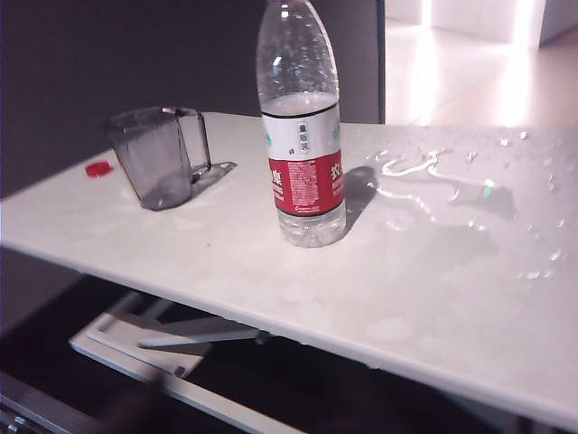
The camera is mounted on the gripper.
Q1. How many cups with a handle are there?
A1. There is one cup with a handle.

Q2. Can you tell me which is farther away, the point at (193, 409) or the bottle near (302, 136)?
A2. point at (193, 409)

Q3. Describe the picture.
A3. A clear bottle with a red and white label stands on a pale tabletop beside a see-through cup with a handle, a small red object and some spilled liquid.

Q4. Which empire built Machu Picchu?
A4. The Inca Empire

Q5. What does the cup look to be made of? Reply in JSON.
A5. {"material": "clear plastic"}

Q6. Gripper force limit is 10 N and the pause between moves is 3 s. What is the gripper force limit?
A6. The gripper force limit is 10 N.

